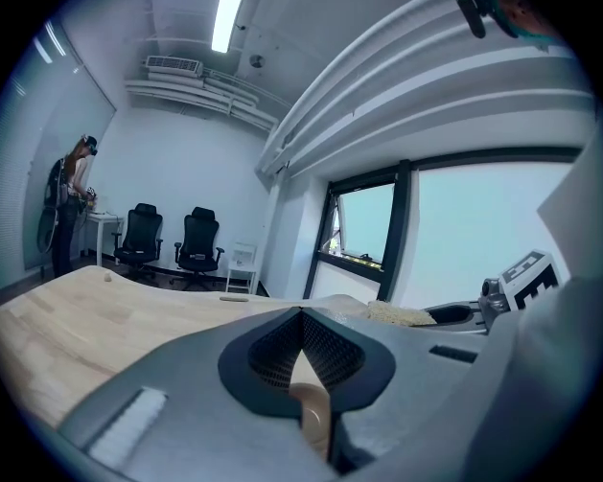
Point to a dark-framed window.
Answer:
(366, 231)

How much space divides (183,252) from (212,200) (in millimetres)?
898

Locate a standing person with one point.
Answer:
(69, 202)

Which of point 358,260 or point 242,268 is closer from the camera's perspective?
point 358,260

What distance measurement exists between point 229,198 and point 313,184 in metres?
1.423

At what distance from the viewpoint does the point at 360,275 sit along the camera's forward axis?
1.155 metres

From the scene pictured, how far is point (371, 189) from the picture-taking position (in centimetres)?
131.2

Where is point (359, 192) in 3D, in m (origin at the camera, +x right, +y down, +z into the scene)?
(0.624, -0.531, 1.462)

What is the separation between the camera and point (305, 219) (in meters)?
1.639

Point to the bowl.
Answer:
(311, 417)

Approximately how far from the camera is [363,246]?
1.473 metres

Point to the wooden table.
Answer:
(74, 310)

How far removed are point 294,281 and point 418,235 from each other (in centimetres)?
130.7

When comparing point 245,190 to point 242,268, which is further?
point 245,190

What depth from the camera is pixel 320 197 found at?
5.581ft

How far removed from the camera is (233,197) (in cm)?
219.8

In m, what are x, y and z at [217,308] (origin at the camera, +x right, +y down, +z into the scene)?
(-0.299, 0.240, 0.448)

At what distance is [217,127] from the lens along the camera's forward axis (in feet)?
6.164

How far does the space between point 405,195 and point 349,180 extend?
704mm

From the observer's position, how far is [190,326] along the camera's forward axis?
313 mm
